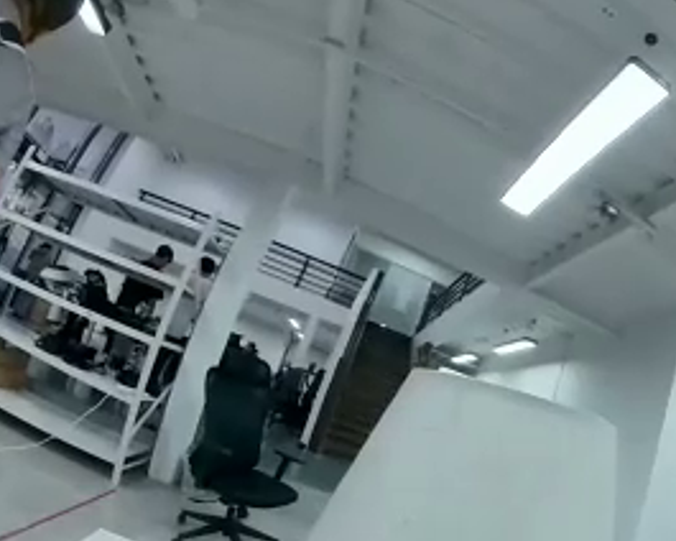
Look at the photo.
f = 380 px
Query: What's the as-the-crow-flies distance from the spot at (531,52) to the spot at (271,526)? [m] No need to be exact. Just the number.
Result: 3.38
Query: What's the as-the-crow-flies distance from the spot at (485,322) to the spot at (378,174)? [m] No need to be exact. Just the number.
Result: 2.66
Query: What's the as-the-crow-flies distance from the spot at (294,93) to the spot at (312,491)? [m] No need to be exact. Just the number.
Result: 3.41
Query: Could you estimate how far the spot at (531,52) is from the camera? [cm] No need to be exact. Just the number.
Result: 175
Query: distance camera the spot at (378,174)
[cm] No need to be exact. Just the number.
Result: 348
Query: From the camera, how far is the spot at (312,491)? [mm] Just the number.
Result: 3507
